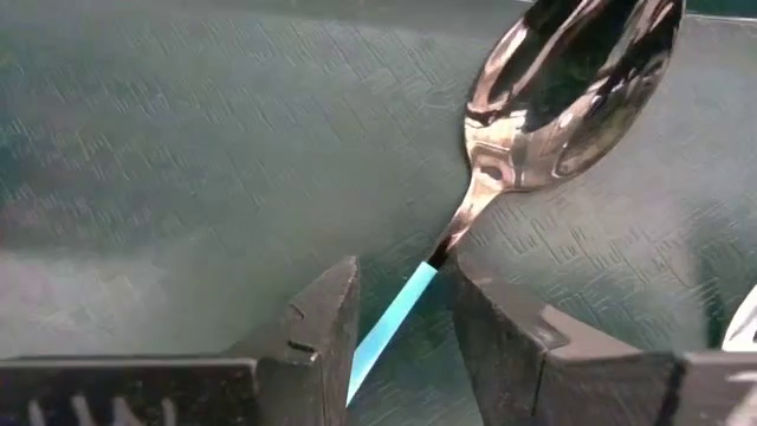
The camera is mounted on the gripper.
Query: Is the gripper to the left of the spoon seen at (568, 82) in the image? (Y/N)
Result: Y
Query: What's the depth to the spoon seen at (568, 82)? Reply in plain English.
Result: From the look of it, the spoon seen at (568, 82) is 110 millimeters from the camera.
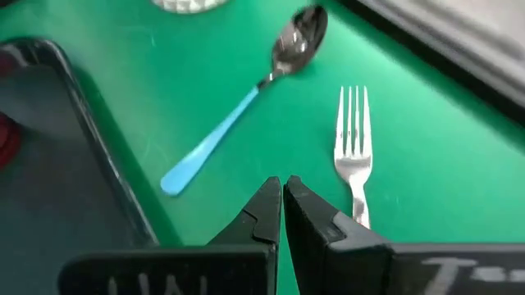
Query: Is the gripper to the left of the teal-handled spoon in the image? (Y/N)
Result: N
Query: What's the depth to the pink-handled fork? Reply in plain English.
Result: From the look of it, the pink-handled fork is 222 millimeters from the camera.
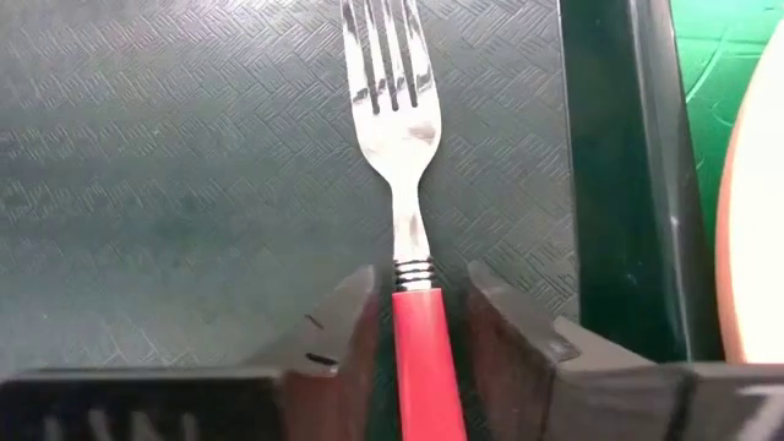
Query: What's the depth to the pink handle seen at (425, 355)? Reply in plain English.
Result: From the look of it, the pink handle seen at (425, 355) is 98 millimeters from the camera.
